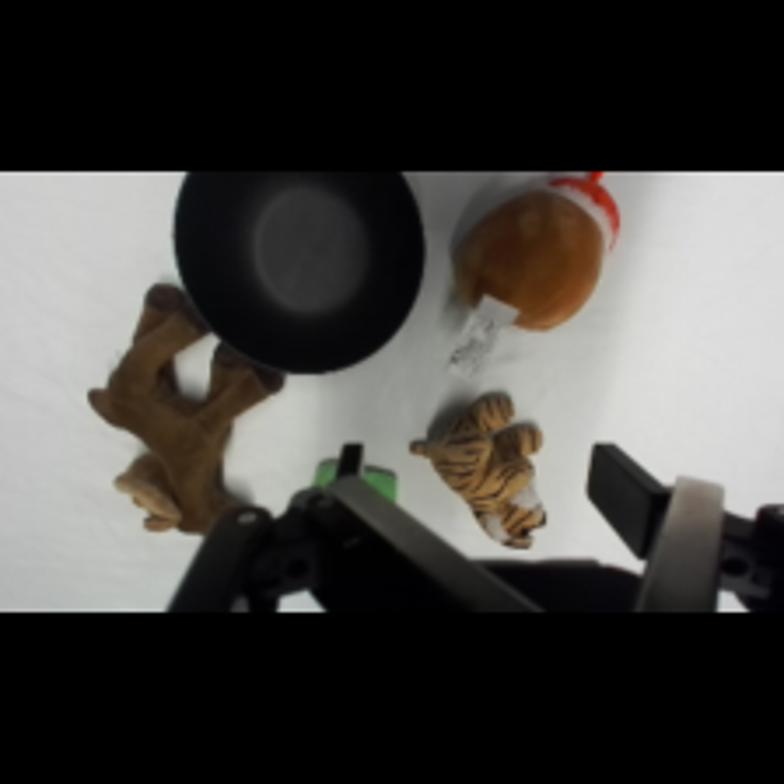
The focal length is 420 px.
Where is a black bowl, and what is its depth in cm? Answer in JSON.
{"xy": [302, 264], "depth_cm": 35.3}
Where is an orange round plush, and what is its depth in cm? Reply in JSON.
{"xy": [530, 260], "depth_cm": 28.8}
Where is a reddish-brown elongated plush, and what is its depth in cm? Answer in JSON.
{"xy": [176, 421], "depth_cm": 35.2}
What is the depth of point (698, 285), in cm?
37.2
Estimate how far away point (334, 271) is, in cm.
35.6
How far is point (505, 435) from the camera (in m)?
0.401
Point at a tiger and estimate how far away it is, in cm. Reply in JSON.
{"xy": [491, 463], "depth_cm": 37.1}
